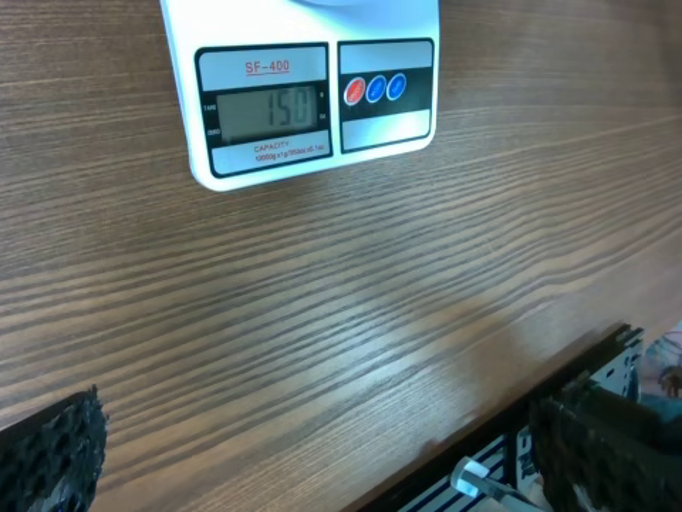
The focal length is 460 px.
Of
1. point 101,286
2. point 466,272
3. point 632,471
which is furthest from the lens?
point 466,272

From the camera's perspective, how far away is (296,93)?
0.219 metres

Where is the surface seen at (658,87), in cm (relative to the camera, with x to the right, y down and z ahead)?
(32.2, -17.1, 47.1)

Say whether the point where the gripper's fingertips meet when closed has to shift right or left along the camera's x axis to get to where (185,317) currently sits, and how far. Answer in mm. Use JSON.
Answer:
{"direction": "left", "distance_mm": 75}

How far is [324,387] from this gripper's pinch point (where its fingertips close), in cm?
20.2

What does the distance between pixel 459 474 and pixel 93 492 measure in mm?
331

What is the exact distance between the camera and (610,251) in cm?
47.9

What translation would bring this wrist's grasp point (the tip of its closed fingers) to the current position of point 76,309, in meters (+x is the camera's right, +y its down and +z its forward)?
(-0.113, -0.011, 0.103)

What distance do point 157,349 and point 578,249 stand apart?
1.272ft

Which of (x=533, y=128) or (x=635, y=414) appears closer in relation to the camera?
(x=533, y=128)

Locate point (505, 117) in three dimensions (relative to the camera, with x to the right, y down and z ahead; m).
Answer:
(0.120, -0.102, 0.340)

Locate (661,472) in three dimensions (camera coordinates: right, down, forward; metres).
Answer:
(0.046, 0.031, 0.067)

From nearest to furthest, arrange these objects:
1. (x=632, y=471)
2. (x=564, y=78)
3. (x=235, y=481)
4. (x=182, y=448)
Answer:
(x=632, y=471), (x=182, y=448), (x=235, y=481), (x=564, y=78)

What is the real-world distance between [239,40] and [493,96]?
0.204 meters

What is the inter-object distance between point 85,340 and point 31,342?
21 mm

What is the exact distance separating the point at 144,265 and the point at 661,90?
524 millimetres

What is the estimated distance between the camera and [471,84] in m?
0.314

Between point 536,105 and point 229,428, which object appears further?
point 536,105

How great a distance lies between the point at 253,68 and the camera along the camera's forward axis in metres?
0.202

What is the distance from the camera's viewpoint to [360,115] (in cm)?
24.5

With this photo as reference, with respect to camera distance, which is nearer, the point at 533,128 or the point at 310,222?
the point at 310,222

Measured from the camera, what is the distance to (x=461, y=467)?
0.365 meters

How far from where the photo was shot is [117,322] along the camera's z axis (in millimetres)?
210

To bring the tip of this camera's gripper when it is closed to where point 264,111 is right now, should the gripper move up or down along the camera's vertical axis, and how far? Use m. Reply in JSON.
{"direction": "up", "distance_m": 0.100}

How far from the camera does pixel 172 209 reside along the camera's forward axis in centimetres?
21.5

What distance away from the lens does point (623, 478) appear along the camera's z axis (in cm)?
7.3

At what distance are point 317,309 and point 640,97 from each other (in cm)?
39.9
